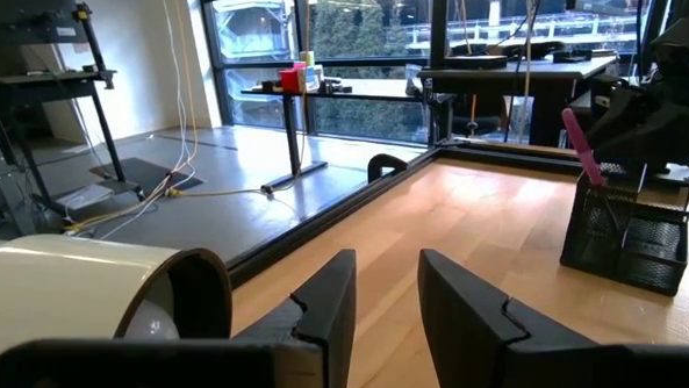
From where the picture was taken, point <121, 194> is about 2.997 metres away.
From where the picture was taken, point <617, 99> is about 0.388 metres away.
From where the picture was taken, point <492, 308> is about 0.068 metres away.
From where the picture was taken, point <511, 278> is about 0.397 metres away.
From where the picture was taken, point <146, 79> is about 4.508 metres away.
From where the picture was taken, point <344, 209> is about 0.560 metres away.
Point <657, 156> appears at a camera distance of 0.355 metres.
